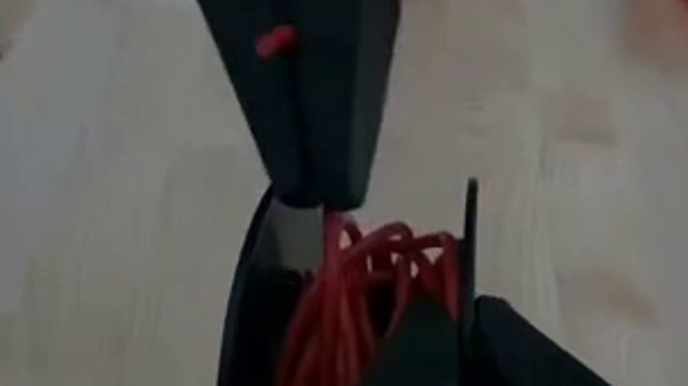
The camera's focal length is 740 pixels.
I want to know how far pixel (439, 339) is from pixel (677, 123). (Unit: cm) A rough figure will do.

It's about 34 centimeters.

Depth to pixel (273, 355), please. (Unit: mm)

Close to 124 millimeters.

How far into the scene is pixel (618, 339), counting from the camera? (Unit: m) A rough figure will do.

About 0.30 meters from the camera.

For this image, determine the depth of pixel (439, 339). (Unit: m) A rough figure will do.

0.08 meters from the camera.

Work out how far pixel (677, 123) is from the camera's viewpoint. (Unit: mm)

379 millimeters, roughly.

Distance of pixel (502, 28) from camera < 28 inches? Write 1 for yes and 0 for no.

1

